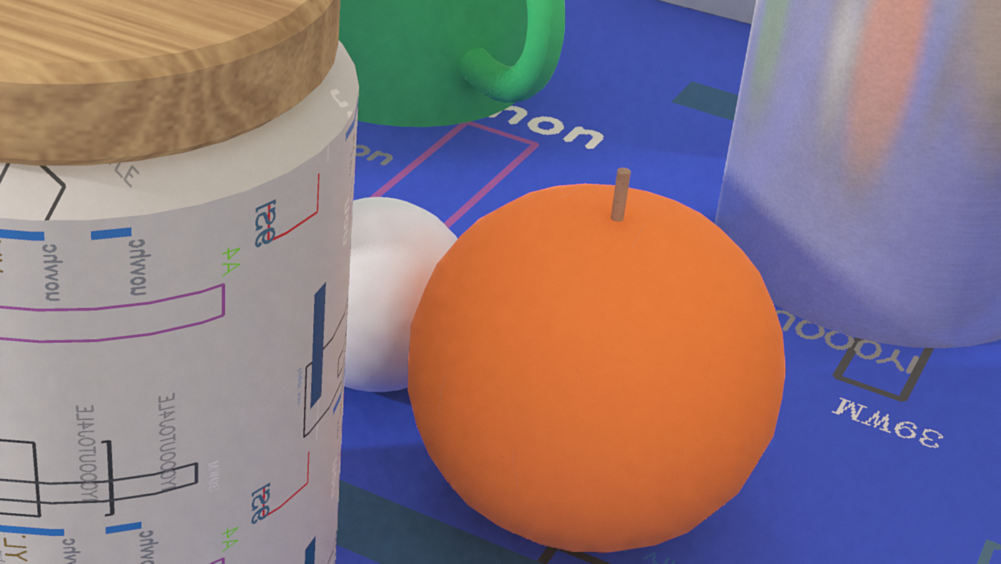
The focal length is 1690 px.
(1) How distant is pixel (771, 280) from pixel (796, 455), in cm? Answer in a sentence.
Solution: The distance separating pixel (796, 455) and pixel (771, 280) is roughly 6.2 cm.
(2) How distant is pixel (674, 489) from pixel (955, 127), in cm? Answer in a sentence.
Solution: The distance separating pixel (955, 127) and pixel (674, 489) is roughly 12.4 cm.
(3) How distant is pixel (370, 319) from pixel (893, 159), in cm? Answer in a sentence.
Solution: The distance separating pixel (893, 159) and pixel (370, 319) is roughly 12.8 cm.
